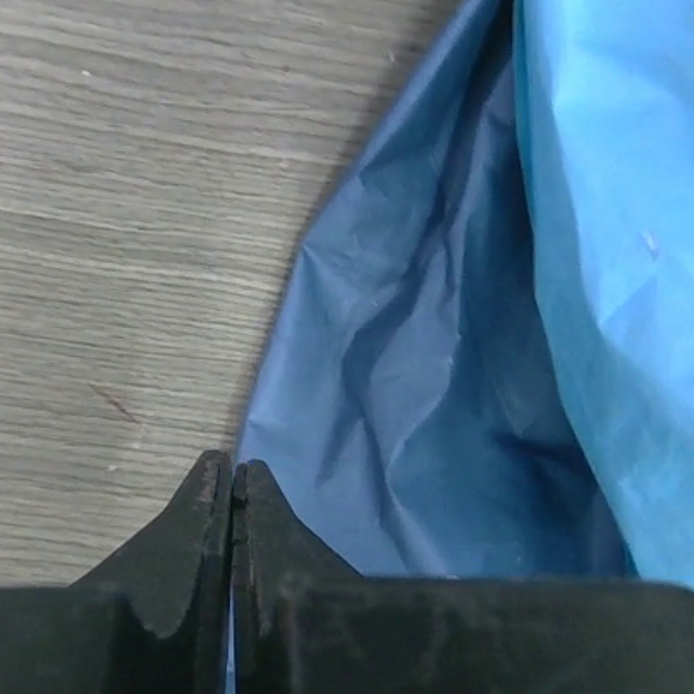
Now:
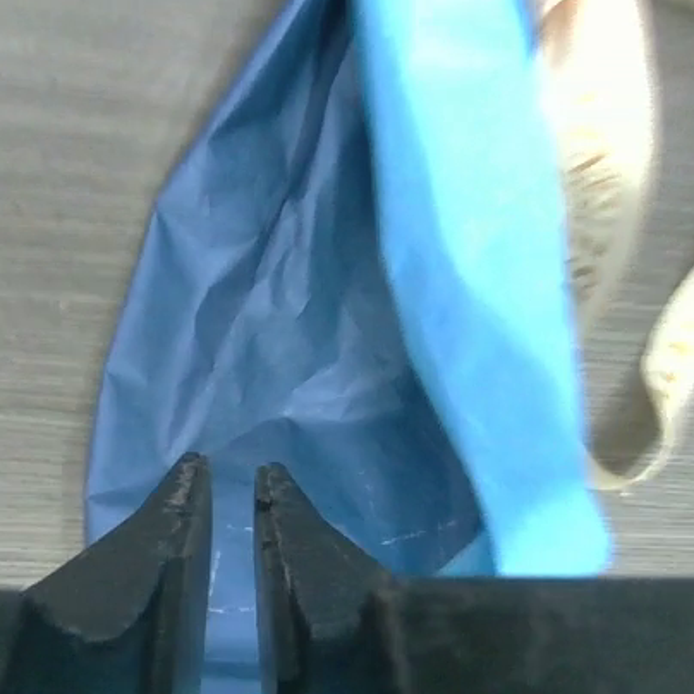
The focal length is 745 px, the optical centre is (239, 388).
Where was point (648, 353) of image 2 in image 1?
out of view
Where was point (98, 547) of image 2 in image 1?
on the gripper
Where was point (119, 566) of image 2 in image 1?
on the gripper
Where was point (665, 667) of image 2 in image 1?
on the gripper
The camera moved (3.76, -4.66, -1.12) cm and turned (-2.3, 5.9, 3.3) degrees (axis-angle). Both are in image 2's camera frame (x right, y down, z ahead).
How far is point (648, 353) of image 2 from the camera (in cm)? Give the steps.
Same point in image 1: out of view, so can't triangulate
Estimated depth ≈ 26.1 cm
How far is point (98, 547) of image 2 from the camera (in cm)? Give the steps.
Same point in image 1: it moves with the camera, so can't triangulate
Estimated depth ≈ 9.7 cm
